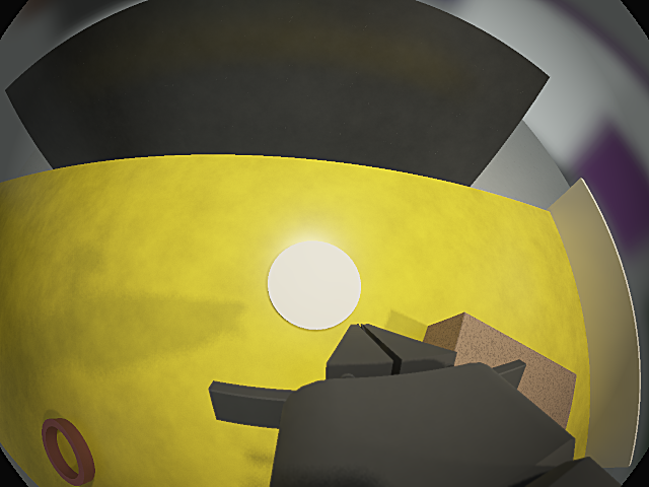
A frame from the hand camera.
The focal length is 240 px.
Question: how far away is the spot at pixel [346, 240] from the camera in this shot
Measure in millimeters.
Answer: 296 mm

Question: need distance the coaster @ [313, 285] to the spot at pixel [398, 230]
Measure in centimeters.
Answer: 14.0 cm

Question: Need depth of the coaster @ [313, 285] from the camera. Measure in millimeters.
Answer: 259 mm

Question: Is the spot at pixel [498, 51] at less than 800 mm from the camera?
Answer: yes

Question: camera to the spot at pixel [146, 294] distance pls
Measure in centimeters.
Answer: 22.5 cm

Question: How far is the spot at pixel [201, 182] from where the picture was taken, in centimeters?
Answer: 31.2 cm

